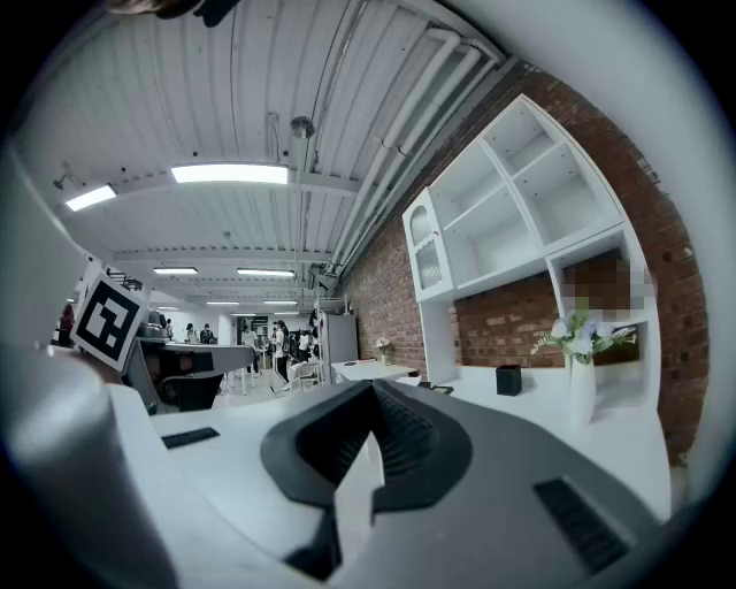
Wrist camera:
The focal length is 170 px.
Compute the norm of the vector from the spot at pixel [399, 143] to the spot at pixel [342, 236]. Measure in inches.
56.7 in

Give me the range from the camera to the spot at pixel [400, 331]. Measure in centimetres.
174.4 cm

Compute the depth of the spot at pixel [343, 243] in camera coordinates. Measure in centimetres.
253.4 cm

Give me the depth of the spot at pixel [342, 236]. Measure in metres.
2.379 m

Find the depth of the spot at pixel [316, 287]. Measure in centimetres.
411.5 cm

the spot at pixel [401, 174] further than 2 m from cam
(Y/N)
N

